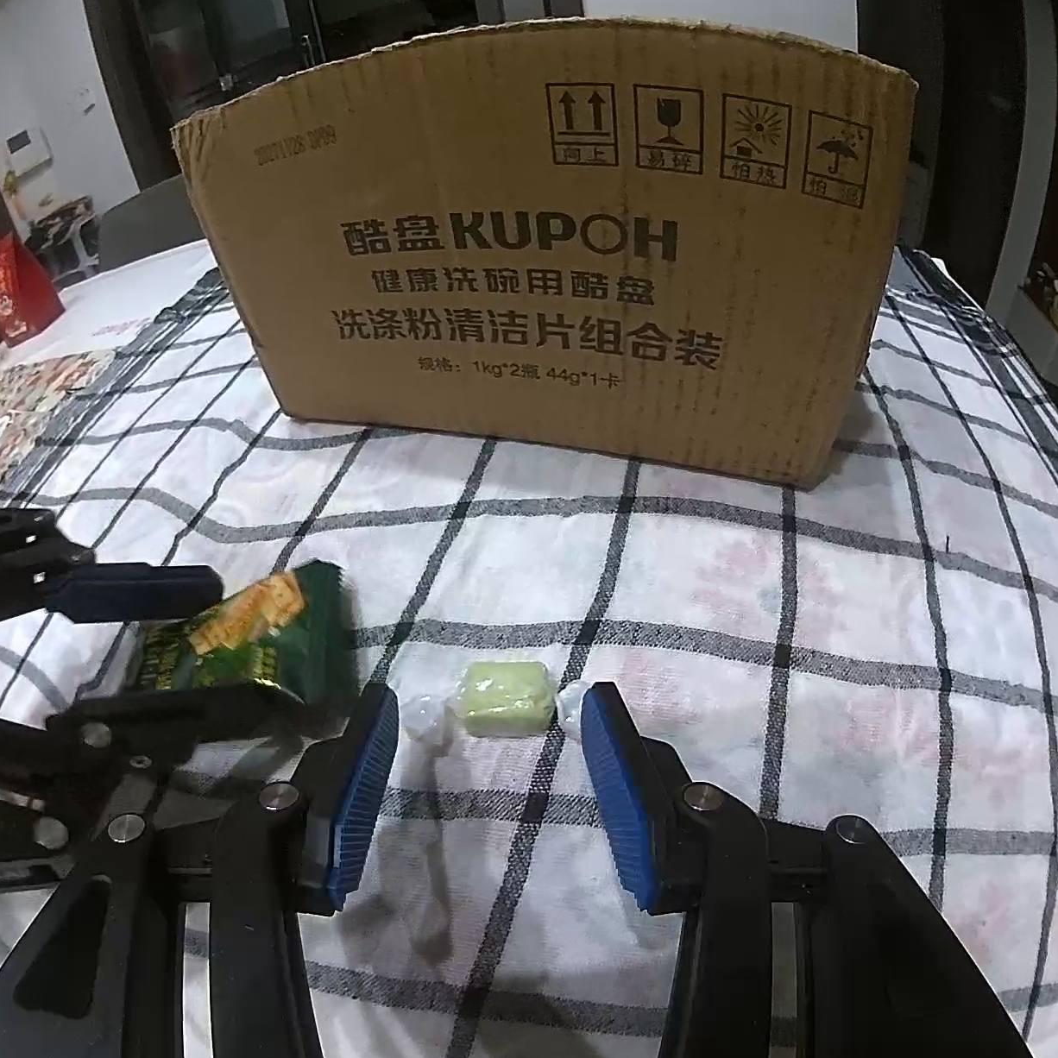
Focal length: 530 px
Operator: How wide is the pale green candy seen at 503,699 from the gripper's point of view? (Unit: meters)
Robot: 0.026
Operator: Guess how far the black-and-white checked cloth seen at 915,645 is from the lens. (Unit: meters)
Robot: 0.129
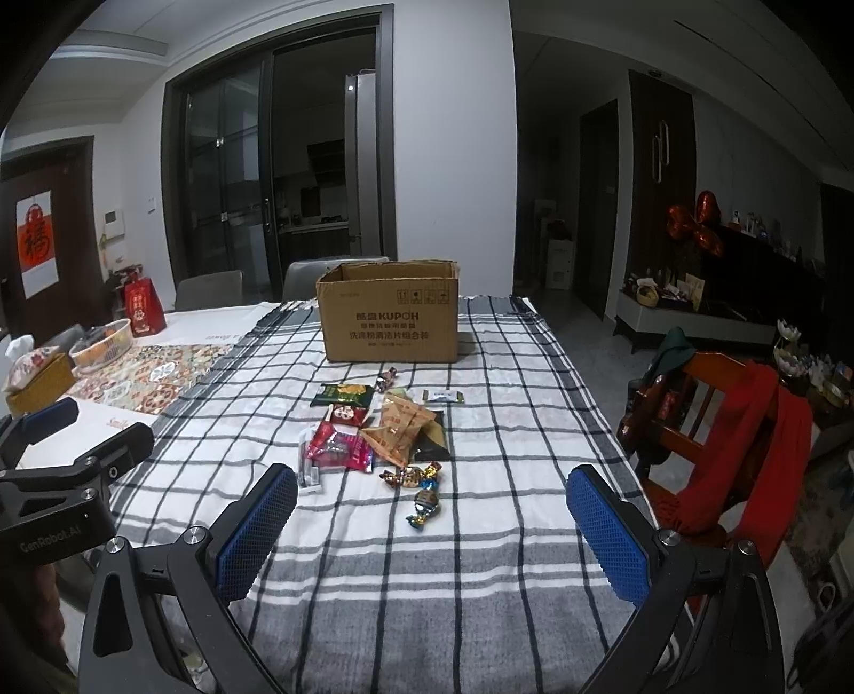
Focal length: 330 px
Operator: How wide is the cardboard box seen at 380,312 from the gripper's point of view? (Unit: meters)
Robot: 0.228
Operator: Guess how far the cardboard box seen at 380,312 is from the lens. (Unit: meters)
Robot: 0.523
